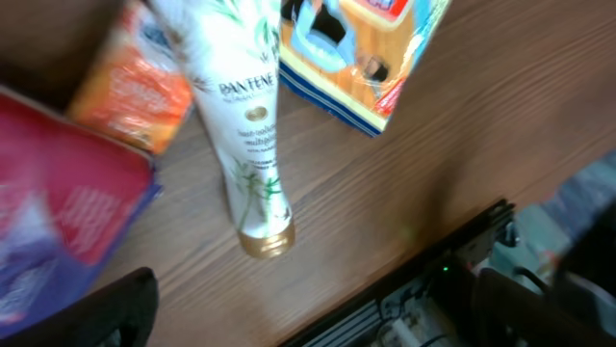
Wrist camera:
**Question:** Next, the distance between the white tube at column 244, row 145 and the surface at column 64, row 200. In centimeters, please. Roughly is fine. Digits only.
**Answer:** 10

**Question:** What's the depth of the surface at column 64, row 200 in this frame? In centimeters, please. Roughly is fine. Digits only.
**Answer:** 16

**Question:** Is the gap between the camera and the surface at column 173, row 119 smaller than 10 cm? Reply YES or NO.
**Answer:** NO

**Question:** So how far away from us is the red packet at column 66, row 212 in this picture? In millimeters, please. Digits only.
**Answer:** 159

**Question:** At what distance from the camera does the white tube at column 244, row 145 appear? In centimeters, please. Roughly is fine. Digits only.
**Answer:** 20

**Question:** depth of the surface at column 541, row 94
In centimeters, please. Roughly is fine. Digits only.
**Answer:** 38

